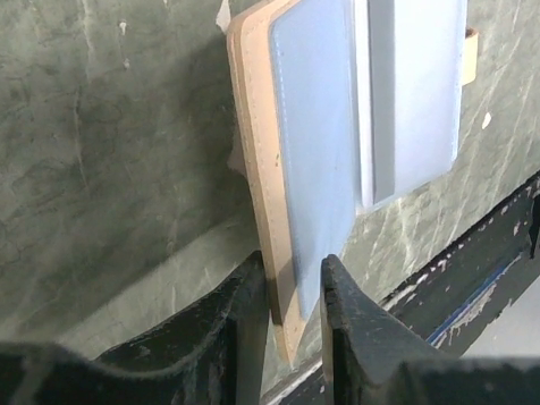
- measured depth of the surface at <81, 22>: 119 millimeters
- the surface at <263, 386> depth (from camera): 217 millimeters
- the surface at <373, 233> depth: 235 millimeters
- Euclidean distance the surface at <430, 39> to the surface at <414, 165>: 53 millimeters
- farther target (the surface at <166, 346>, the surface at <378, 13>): the surface at <378, 13>
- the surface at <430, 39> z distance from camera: 186 millimeters
